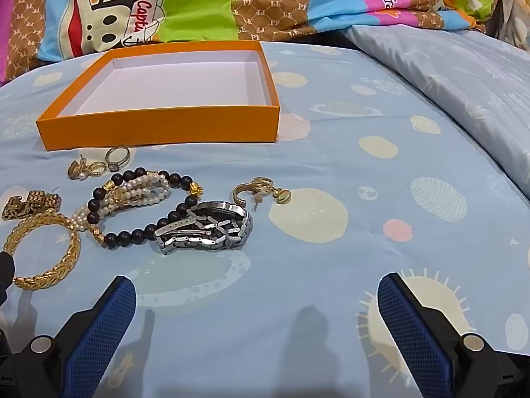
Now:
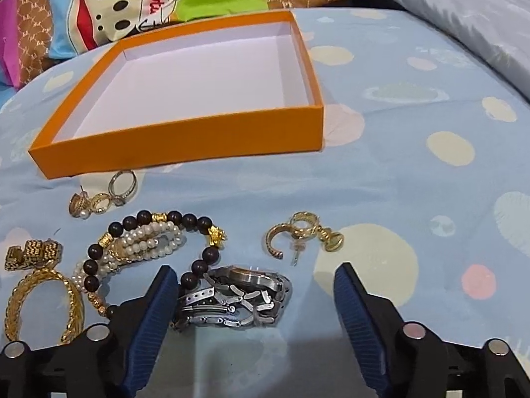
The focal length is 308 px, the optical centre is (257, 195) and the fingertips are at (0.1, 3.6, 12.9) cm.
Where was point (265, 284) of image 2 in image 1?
[235, 211]
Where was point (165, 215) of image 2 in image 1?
[157, 173]
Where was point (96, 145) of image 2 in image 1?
[95, 123]
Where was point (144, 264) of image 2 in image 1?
[136, 209]
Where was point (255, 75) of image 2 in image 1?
[226, 86]
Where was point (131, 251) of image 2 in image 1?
[129, 195]
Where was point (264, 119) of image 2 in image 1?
[233, 112]
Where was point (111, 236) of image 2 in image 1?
[114, 184]
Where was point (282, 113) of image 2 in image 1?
[248, 109]
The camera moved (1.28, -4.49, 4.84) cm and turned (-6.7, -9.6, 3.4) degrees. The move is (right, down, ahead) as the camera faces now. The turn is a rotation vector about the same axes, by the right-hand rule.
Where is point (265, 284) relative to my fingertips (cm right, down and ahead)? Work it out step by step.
Match in image 1: (235, 211)
Lens distortion: small
Corrected for the turn = (235, 211) rotated by (6.7, 9.6, -3.4) degrees = (287, 175)
Parallax in y = 175 - 284 = -109 px
Pixels from centre = 175 - 195 = -20 px
Depth = (focal length * move down - pixels from centre * move ahead) / parallax = (308 * (-4.49) - (-20) * 4.84) / (-109) = (-1382.92 - (-96.8)) / (-109) = -1286.12 / (-109) = 11.8 cm
Right of the camera = (x - centre x) * depth / focal length = (265 - 257) * 11.8 / 308 = 0.3 cm
Down from the camera = (y - centre y) * depth / focal length = (284 - 195) * 11.8 / 308 = 3.4 cm
From the fingertips = (right, down, depth) - fingertips = (0.3, 3.4, 11.8) - (0.1, 3.6, 12.9) = (0.2, -0.2, -1.1) cm
Between the fingers? yes
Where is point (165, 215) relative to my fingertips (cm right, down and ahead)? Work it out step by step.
Match in image 1: (157, 173)
Lens distortion: small
Corrected for the turn = (157, 173) rotated by (6.7, 9.6, -3.4) degrees = (208, 142)
Parallax in y = 142 - 215 = -73 px
Pixels from centre = 142 - 195 = -53 px
Depth = (focal length * move down - pixels from centre * move ahead) / parallax = (308 * (-4.49) - (-53) * 4.84) / (-73) = (-1382.92 - (-256.52)) / (-73) = -1126.4 / (-73) = 15.4 cm
Right of the camera = (x - centre x) * depth / focal length = (165 - 257) * 15.4 / 308 = -4.6 cm
Down from the camera = (y - centre y) * depth / focal length = (215 - 195) * 15.4 / 308 = 1.0 cm
From the fingertips = (right, down, depth) - fingertips = (-4.6, 1.0, 15.4) - (0.1, 3.6, 12.9) = (-4.7, -2.6, 2.5) cm
Between the fingers? no
